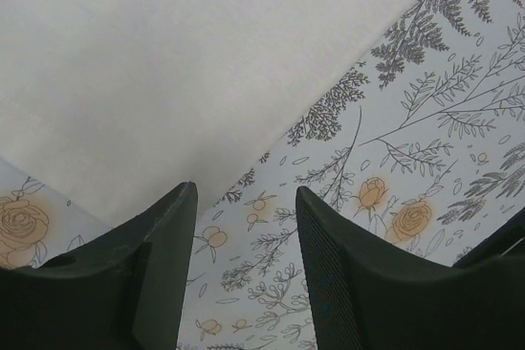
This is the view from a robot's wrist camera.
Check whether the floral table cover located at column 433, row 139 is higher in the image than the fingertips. yes
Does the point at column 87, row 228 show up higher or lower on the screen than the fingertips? lower
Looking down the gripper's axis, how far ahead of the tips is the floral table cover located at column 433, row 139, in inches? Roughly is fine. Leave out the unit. 2
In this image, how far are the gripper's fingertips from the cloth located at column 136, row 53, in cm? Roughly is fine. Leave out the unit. 7
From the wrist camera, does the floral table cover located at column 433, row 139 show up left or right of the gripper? right
